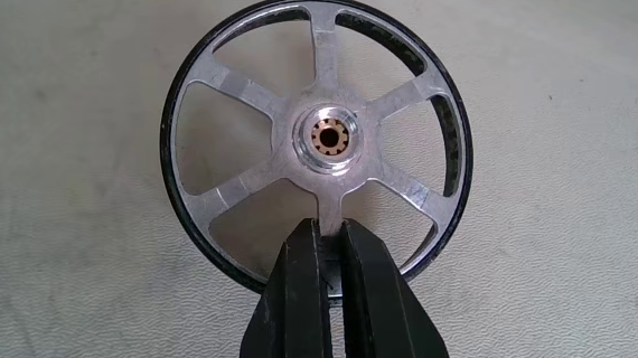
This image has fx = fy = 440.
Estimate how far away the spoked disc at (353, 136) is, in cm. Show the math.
Real size ≈ 7.1 cm
Edges: (160, 153), (469, 127)
Size in the image = sqrt((469 - 160)^2 + (153 - 127)^2) = 310 px
Distance = focal length * real size / size in the image = 440 * 7.1 / 310 = 10.1 cm
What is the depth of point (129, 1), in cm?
15.4
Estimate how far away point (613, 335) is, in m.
0.13
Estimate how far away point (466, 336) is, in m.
0.12
